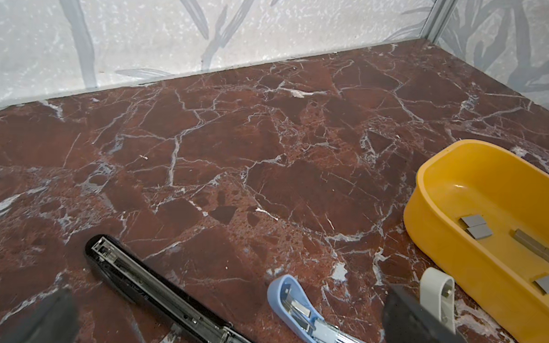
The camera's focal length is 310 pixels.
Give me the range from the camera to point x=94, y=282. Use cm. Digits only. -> 28
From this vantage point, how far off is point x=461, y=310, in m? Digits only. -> 0.34
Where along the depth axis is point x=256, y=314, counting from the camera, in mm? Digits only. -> 295
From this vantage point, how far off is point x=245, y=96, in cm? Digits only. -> 50
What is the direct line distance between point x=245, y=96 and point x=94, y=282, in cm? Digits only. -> 33
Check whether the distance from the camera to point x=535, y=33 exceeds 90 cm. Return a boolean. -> false
